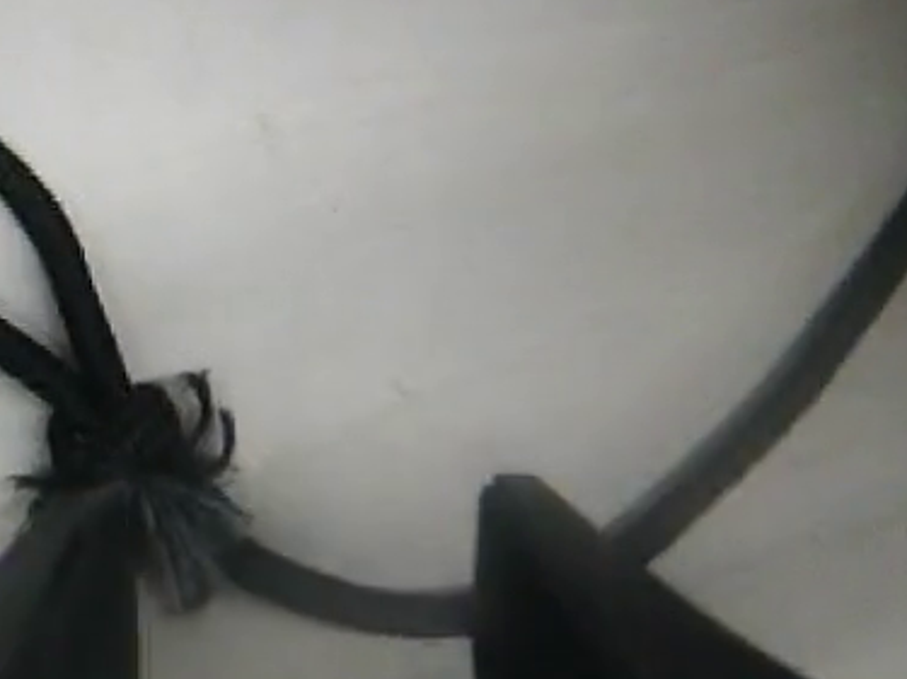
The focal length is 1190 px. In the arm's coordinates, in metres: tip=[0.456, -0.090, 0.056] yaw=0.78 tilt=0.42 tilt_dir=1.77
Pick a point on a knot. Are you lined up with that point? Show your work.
Knot: at (146, 448)
Going straight down, the gripper lands at: (200, 503)
Error right in the picture ≈ -0.009 m
Error up in the picture ≈ 0.010 m
Picture right, in the arm's axes = (cos(yaw), sin(yaw)) = (cos(0.78), sin(0.78)) = (0.711, 0.703)
Picture up, in the arm's axes = (-sin(yaw), cos(yaw)) = (-0.703, 0.711)
Move = error right · picture right + error up · picture up = -0.009 · (0.711, 0.703) + 0.010 · (-0.703, 0.711) = (-0.013, 0.001) m
New position = tip + move = (0.456, -0.090) + (-0.013, 0.001) = (0.443, -0.089) m
Length of the move = √((-0.013)² + 0.001²) = 0.013 m
Lined up (within 0.02 m)? 0.013 < 0.02, so yes
